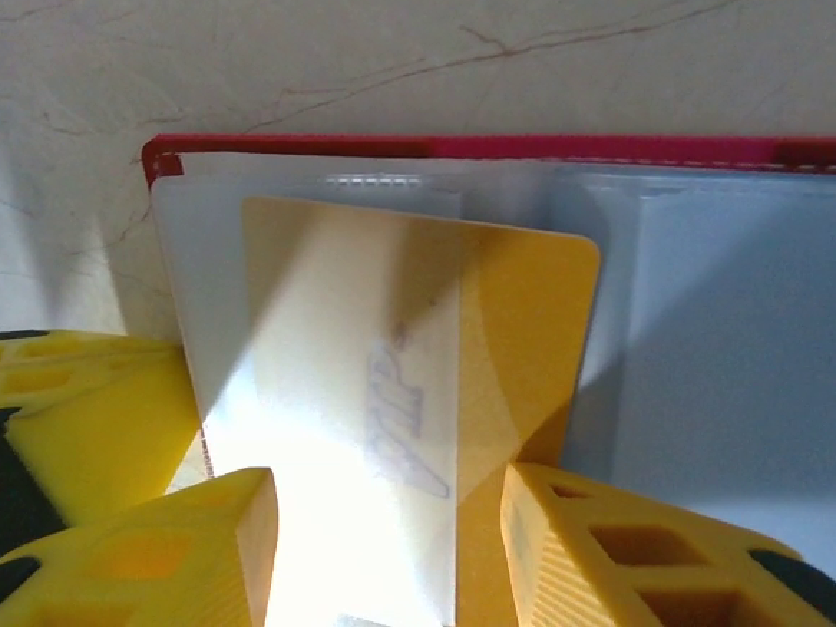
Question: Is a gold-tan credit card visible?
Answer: Yes

